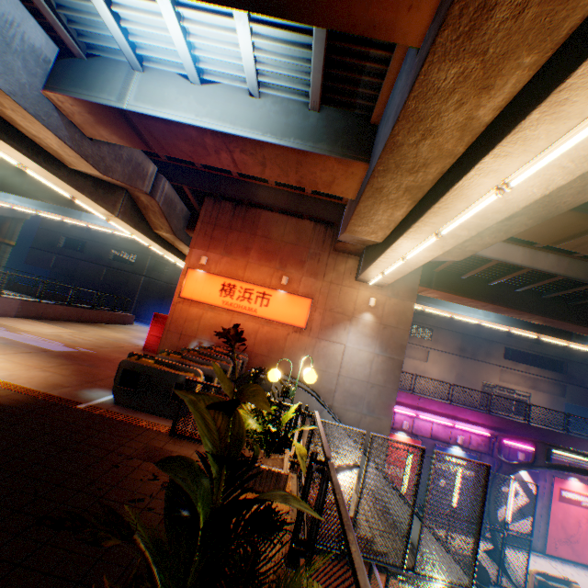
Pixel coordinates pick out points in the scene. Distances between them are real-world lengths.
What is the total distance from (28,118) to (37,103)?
58 centimetres

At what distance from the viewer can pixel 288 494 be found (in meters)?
2.03

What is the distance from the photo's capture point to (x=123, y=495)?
3945 mm

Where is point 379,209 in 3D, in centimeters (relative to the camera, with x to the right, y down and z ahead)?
(252, -249, 862)

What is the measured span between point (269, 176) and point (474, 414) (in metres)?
18.8

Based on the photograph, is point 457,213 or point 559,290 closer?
point 457,213

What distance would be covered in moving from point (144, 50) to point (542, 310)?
2389cm

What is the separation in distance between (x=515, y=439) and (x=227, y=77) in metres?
21.2

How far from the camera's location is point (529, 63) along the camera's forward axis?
12.7ft

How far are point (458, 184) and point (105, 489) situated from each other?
25.0 feet

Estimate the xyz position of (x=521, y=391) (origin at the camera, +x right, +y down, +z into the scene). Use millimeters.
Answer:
(29995, 12907, 38781)

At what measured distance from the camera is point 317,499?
3693 mm

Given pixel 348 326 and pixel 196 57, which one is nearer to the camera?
pixel 196 57

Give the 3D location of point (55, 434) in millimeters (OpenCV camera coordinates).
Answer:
(-4090, 2403, 5043)

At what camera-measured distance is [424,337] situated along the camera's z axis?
133 feet

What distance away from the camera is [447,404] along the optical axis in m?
18.6

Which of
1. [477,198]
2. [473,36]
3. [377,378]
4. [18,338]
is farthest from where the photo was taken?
[377,378]

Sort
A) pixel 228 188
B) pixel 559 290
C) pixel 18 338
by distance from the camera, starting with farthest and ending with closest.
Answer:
pixel 559 290, pixel 228 188, pixel 18 338

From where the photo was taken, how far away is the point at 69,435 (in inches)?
202

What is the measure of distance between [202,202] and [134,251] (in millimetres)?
27981

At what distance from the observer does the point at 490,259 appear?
621 inches

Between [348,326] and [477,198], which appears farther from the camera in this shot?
[348,326]

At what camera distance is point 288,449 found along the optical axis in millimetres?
5750
